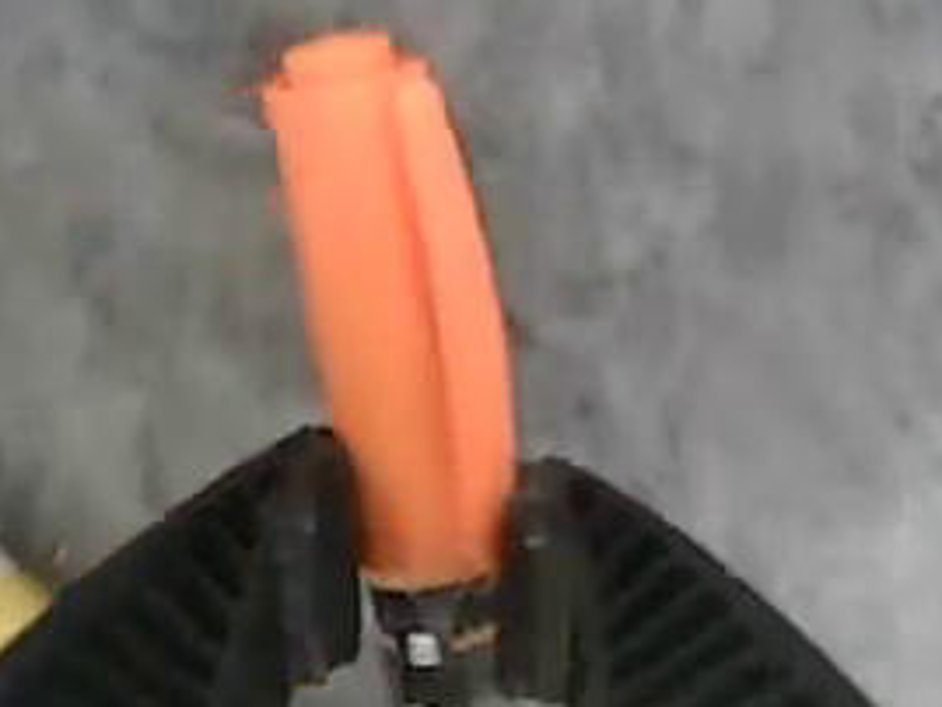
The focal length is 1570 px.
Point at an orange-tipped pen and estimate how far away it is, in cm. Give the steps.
Pixel: (390, 246)
Endpoints: (340, 33), (465, 583)
Size in the image = sqrt((465 - 340)^2 + (583 - 33)^2) = 564 px
True size ≈ 4.3 cm
Distance = focal length * true size / size in the image = 1570 * 4.3 / 564 = 12.0 cm
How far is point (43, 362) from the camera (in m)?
0.13
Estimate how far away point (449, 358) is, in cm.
11.7
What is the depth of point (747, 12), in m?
0.12
